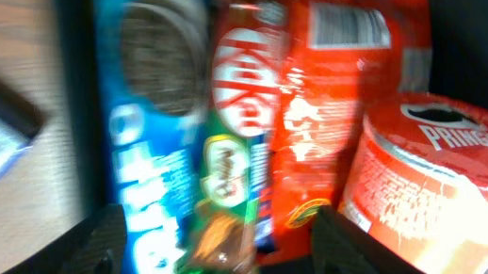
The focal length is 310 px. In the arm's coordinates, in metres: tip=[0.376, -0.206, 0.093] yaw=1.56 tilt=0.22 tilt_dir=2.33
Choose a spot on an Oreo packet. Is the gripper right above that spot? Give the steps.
Oreo packet: at (150, 8)
Spot straight below the gripper: (201, 172)
Error right in the picture ≈ -0.018 m
Error up in the picture ≈ 0.064 m
Picture right, in the arm's axes = (cos(yaw), sin(yaw)) = (cos(1.56), sin(1.56)) = (0.011, 1.000)
Picture up, in the arm's axes = (-sin(yaw), cos(yaw)) = (-1.000, 0.011)
Move = error right × picture right + error up × picture up = -0.018 × (0.011, 1.000) + 0.064 × (-1.000, 0.011) = (-0.064, -0.017) m
Goal = tip + move = (0.376, -0.206) + (-0.064, -0.017) = (0.312, -0.223) m
Distance to move = √((-0.064)² + (-0.017)²) = 0.066 m
Lined up (within 0.02 m)? 0.066 ≥ 0.02, so no
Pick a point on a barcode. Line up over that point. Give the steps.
Barcode: at (350, 27)
Spot straight below the gripper: (201, 172)
Error right in the picture ≈ 0.071 m
Error up in the picture ≈ 0.058 m
Picture right, in the arm's axes = (cos(yaw), sin(yaw)) = (cos(1.56), sin(1.56)) = (0.011, 1.000)
Picture up, in the arm's axes = (-sin(yaw), cos(yaw)) = (-1.000, 0.011)
Move = error right × picture right + error up × picture up = 0.071 × (0.011, 1.000) + 0.058 × (-1.000, 0.011) = (-0.057, 0.072) m
Goal = tip + move = (0.376, -0.206) + (-0.057, 0.072) = (0.319, -0.134) m
Distance to move = √((-0.057)² + 0.072²) = 0.092 m
Already lined up (within 0.02 m)? 0.092 ≥ 0.02, so no
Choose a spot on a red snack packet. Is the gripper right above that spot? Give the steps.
Red snack packet: at (359, 60)
Spot straight below the gripper: (201, 172)
Error right in the picture ≈ 0.078 m
Error up in the picture ≈ 0.043 m
Picture right, in the arm's axes = (cos(yaw), sin(yaw)) = (cos(1.56), sin(1.56)) = (0.011, 1.000)
Picture up, in the arm's axes = (-sin(yaw), cos(yaw)) = (-1.000, 0.011)
Move = error right × picture right + error up × picture up = 0.078 × (0.011, 1.000) + 0.043 × (-1.000, 0.011) = (-0.042, 0.078) m
Goal = tip + move = (0.376, -0.206) + (-0.042, 0.078) = (0.334, -0.128) m
Distance to move = √((-0.042)² + 0.078²) = 0.089 m
Lined up (within 0.02 m)? 0.089 ≥ 0.02, so no
